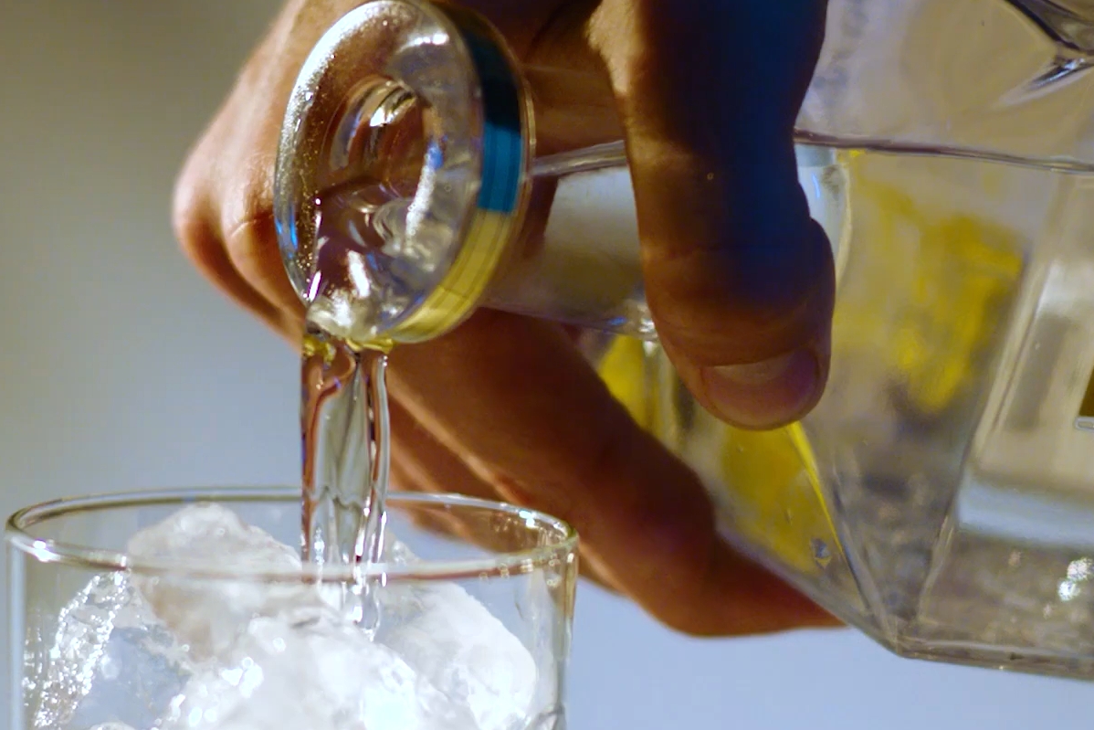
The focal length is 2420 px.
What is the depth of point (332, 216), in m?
0.377
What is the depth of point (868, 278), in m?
0.405
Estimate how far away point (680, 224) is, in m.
0.358
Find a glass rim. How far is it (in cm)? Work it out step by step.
Position in the image: (278, 576)
Opposite edges: (5, 529), (573, 550)
Apparent size = √((573 - 5)² + (550 - 529)²) = 568 px
Real size ≈ 8.0 cm
Depth = focal length · real size / apparent size = 2420 · 8.0 / 568 = 34.1 cm
